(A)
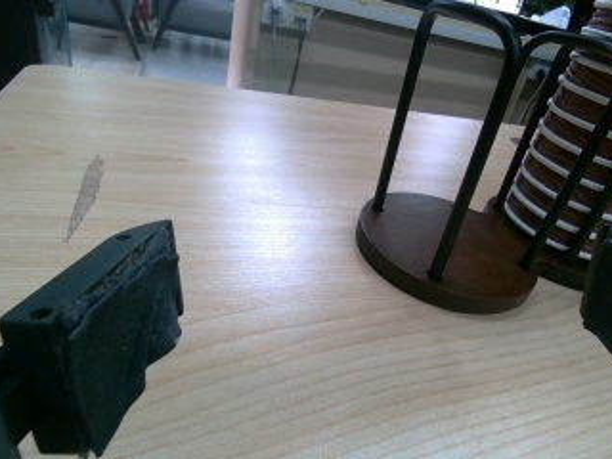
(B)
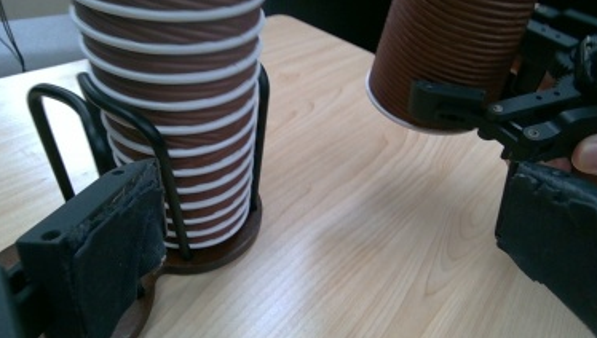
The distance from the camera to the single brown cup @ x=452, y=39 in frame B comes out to 18.4 cm.
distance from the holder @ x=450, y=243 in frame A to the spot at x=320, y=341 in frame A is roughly 7.6 cm
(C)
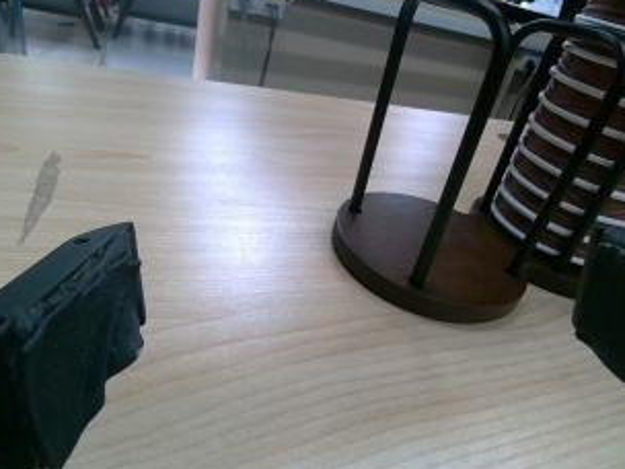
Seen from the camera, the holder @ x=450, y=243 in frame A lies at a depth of 19.1 cm.
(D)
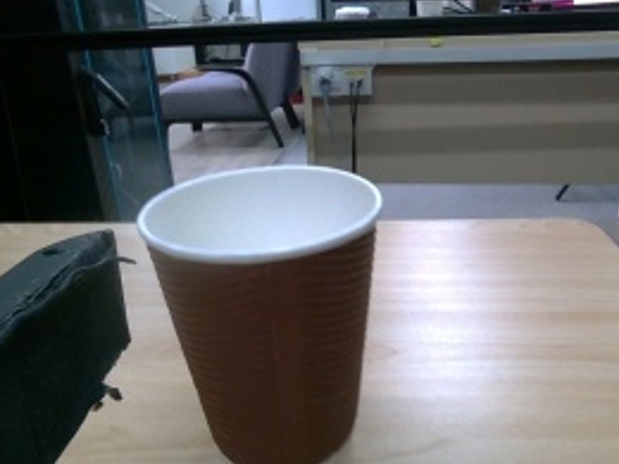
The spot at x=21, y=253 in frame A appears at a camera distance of 18.3 cm.
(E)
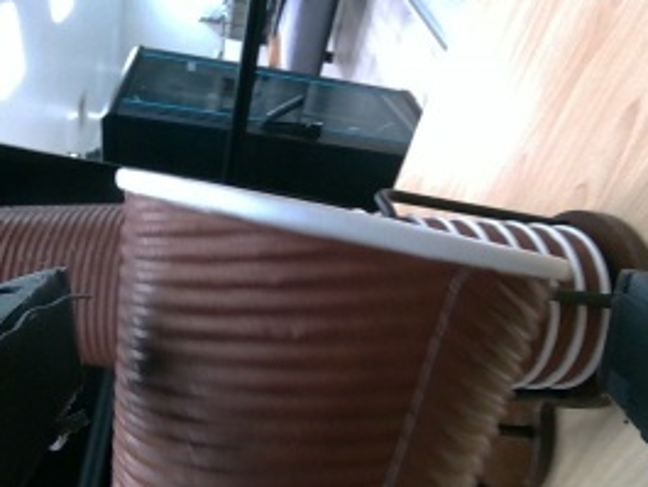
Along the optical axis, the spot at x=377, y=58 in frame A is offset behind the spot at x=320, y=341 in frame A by 137.5 cm.
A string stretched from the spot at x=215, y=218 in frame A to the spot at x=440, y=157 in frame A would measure 25.6 cm.
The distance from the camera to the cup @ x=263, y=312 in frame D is 16.3 cm.
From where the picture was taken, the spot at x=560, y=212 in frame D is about 202.5 cm away.
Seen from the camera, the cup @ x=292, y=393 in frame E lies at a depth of 8.1 cm.
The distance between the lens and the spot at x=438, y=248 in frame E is 7.8 cm.
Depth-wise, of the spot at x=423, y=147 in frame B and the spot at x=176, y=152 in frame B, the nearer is the spot at x=176, y=152 in frame B.
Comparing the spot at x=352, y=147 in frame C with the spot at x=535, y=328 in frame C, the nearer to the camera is the spot at x=535, y=328 in frame C.
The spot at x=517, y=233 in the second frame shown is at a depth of 8.2 cm.
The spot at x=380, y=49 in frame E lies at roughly 279.4 cm from the camera.
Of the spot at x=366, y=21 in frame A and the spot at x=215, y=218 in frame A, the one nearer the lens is the spot at x=215, y=218 in frame A.
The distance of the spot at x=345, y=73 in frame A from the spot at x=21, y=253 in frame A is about 151.5 cm.
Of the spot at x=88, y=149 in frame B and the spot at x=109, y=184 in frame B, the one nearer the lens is the spot at x=109, y=184 in frame B.
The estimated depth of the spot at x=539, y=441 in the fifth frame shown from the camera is 30.8 cm.
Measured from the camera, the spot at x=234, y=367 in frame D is 17.8 cm away.
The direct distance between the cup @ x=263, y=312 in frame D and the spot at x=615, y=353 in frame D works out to 20.9 cm.
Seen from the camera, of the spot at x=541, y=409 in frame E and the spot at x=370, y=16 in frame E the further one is the spot at x=370, y=16 in frame E.
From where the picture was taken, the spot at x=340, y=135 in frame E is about 165.0 cm away.
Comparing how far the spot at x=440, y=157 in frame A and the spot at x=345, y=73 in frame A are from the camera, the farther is the spot at x=345, y=73 in frame A.
